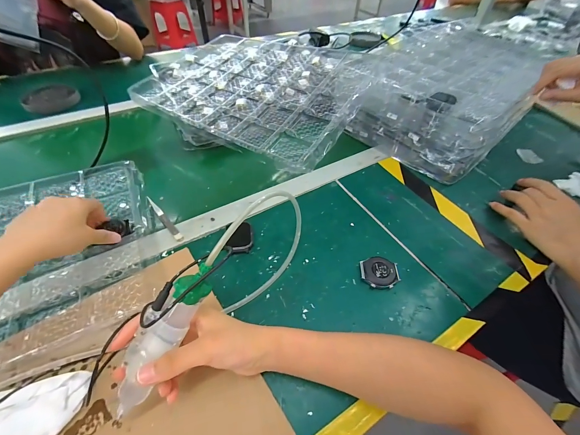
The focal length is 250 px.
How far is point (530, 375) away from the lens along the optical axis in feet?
1.634

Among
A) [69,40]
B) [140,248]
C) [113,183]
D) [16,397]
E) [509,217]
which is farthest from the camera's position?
[69,40]

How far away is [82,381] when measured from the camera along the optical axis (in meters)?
0.259

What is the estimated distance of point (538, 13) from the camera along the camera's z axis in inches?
50.42

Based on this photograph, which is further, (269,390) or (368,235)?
(368,235)

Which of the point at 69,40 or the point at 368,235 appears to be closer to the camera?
the point at 368,235

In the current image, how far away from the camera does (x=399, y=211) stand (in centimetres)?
42.6

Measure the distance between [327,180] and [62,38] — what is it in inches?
32.73

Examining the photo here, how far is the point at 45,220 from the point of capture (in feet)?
0.876

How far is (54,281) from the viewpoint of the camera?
0.327 meters

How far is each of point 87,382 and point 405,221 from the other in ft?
1.495

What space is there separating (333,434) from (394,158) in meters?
0.459

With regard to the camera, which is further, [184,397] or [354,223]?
[354,223]

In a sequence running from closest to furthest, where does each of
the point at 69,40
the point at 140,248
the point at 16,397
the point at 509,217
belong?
the point at 16,397 < the point at 140,248 < the point at 509,217 < the point at 69,40

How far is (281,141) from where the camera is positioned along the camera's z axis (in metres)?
0.419

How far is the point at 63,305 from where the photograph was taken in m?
0.309

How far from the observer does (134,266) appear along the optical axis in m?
0.342

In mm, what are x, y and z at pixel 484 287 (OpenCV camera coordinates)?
(267, 95, 345)

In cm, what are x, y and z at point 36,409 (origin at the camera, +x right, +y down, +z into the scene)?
(-23.2, 17.7, 23.3)

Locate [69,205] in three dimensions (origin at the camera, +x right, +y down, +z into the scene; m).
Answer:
(-0.257, -0.014, 0.296)

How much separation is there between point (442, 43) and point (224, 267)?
764 millimetres

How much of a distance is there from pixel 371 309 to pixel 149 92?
605mm

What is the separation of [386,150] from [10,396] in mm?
621
